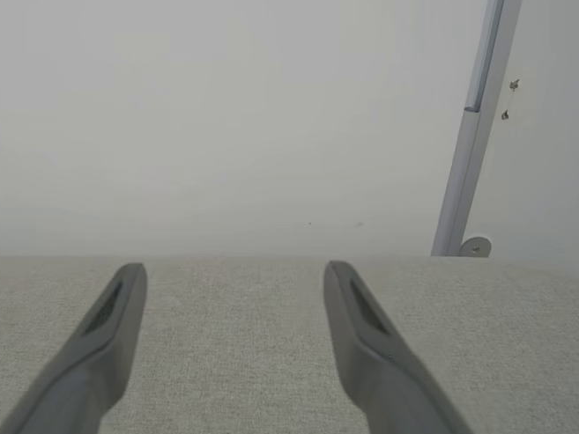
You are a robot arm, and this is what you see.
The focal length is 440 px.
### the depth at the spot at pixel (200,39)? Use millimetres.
479 millimetres.

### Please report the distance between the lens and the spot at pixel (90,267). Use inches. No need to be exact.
16 inches.

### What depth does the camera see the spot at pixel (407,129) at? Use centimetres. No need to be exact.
56 centimetres.

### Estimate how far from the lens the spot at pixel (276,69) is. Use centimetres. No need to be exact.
51 centimetres.

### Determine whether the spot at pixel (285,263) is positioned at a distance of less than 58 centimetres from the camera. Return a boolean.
True

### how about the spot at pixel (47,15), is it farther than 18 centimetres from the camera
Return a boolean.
True

